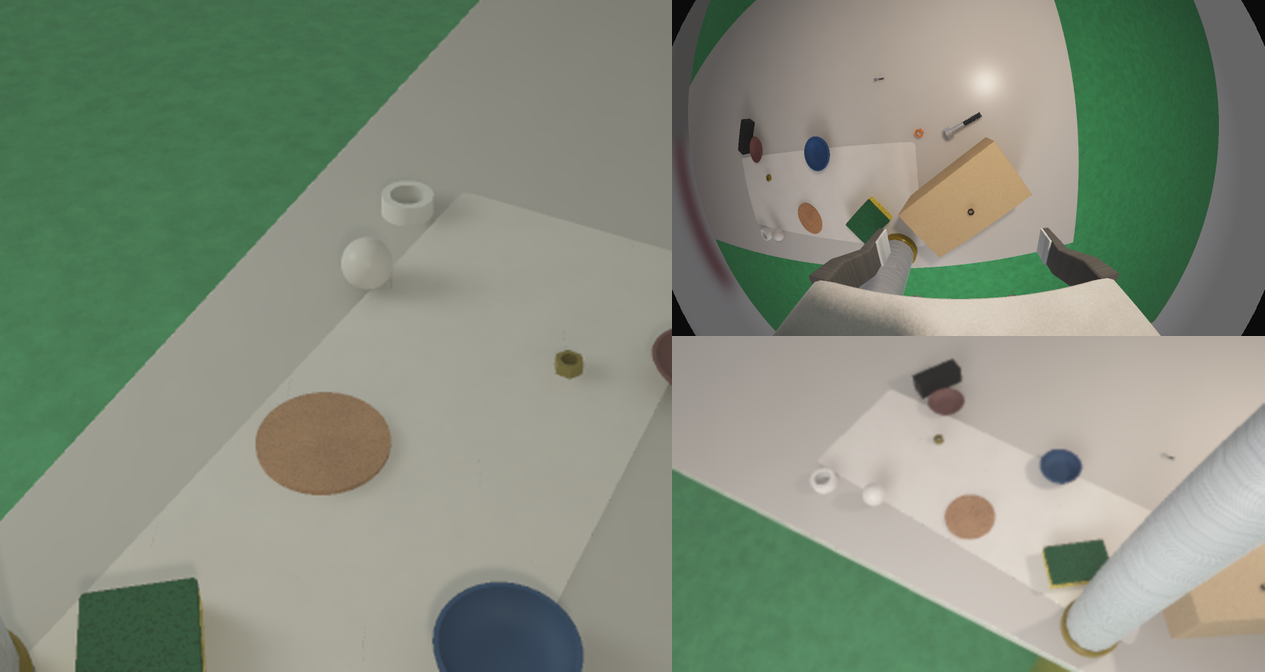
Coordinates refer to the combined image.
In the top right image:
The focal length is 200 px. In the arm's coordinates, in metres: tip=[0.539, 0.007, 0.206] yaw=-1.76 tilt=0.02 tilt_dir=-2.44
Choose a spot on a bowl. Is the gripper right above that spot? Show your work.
Bowl: at (817, 153)
Where the gripper would land: (961, 175)
Gap right in the picture ~ -0.345 m
Gap up in the picture ~ 0.027 m
Picture right, in the arm's axes = (cos(yaw), sin(yaw)) = (cos(-1.76), sin(-1.76)) = (-0.188, -0.982)
Picture up, in the arm's axes = (-sin(yaw), cos(yaw)) = (0.982, -0.188)
Move = gap right * picture right + gap up * picture up = -0.345 * (-0.188, -0.982) + 0.027 * (0.982, -0.188) = (0.091, 0.334) m
New position = tip + move = (0.539, 0.007) + (0.091, 0.334) = (0.630, 0.341) m
Distance to move = sqrt(0.091**2 + 0.334**2) = 0.346 m
Lined up (within 0.02 m)? 0.346 >= 0.02, so no
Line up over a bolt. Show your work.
Bolt: at (961, 125)
Where the gripper would land: (961, 175)
Gap right in the picture ~ 0.000 m
Gap up in the picture ~ 0.075 m
Picture right, in the arm's axes = (cos(yaw), sin(yaw)) = (cos(-1.76), sin(-1.76)) = (-0.188, -0.982)
Picture up, in the arm's axes = (-sin(yaw), cos(yaw)) = (0.982, -0.188)
Move = gap right * picture right + gap up * picture up = 0.000 * (-0.188, -0.982) + 0.075 * (0.982, -0.188) = (0.074, -0.014) m
New position = tip + move = (0.539, 0.007) + (0.074, -0.014) = (0.613, -0.007) m
Distance to move = sqrt(0.074**2 + (-0.014)**2) = 0.075 m
Lined up already (within 0.02 m)? 0.075 >= 0.02, so no
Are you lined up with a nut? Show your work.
Nut: at (921, 132)
Where the gripper would land: (961, 175)
Gap right in the picture ~ -0.076 m
Gap up in the picture ~ 0.063 m
Picture right, in the arm's axes = (cos(yaw), sin(yaw)) = (cos(-1.76), sin(-1.76)) = (-0.188, -0.982)
Picture up, in the arm's axes = (-sin(yaw), cos(yaw)) = (0.982, -0.188)
Move = gap right * picture right + gap up * picture up = -0.076 * (-0.188, -0.982) + 0.063 * (0.982, -0.188) = (0.076, 0.063) m
New position = tip + move = (0.539, 0.007) + (0.076, 0.063) = (0.615, 0.070) m
Distance to move = sqrt(0.076**2 + 0.063**2) = 0.099 m
Lined up (within 0.02 m)? 0.099 >= 0.02, so no
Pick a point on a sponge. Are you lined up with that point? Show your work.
Sponge: at (868, 220)
Where the gripper would land: (961, 175)
Gap right in the picture ~ -0.207 m
Gap up in the picture ~ -0.123 m
Picture right, in the arm's axes = (cos(yaw), sin(yaw)) = (cos(-1.76), sin(-1.76)) = (-0.188, -0.982)
Picture up, in the arm's axes = (-sin(yaw), cos(yaw)) = (0.982, -0.188)
Move = gap right * picture right + gap up * picture up = -0.207 * (-0.188, -0.982) + (-0.123) * (0.982, -0.188) = (-0.082, 0.226) m
New position = tip + move = (0.539, 0.007) + (-0.082, 0.226) = (0.457, 0.233) m
Distance to move = sqrt((-0.082)**2 + 0.226**2) = 0.240 m
Lined up (within 0.02 m)? 0.240 >= 0.02, so no
